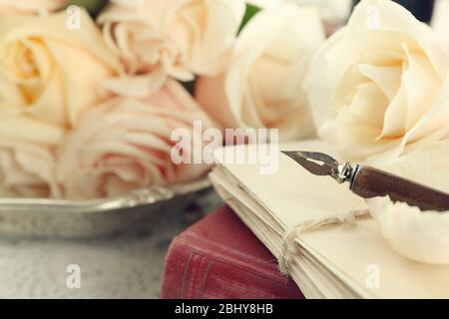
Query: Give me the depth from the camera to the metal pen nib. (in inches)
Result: 14.4 inches.
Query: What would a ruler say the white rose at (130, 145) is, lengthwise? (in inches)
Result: 3.5 inches.
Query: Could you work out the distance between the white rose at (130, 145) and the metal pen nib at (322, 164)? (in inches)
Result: 4.9 inches.
